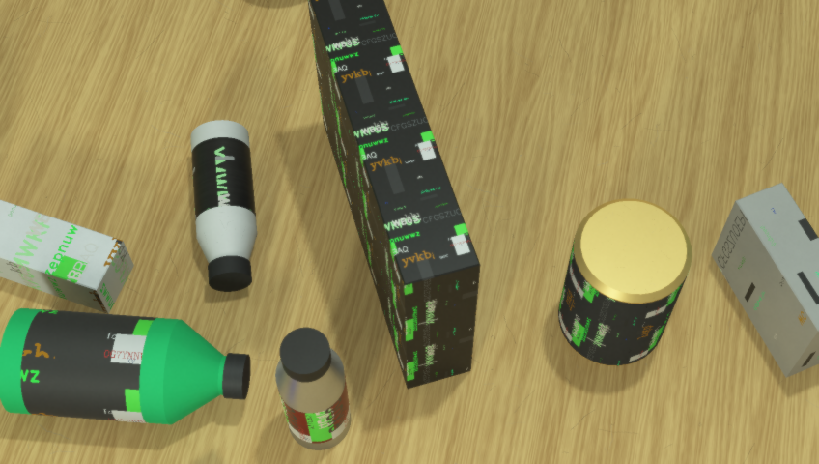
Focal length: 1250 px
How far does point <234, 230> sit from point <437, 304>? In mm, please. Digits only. 191
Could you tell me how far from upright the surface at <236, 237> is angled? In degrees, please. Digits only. 57
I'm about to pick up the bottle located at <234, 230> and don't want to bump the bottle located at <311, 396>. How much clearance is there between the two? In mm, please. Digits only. 86
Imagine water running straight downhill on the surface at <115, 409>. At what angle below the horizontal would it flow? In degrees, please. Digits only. 72
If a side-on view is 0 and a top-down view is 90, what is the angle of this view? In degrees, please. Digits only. 62
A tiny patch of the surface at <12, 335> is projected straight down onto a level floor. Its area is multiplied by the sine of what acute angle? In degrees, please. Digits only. 85
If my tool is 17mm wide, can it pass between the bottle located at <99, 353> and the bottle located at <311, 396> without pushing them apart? yes
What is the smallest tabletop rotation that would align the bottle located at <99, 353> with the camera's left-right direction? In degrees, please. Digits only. 5
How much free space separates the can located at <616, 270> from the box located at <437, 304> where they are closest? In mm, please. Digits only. 69
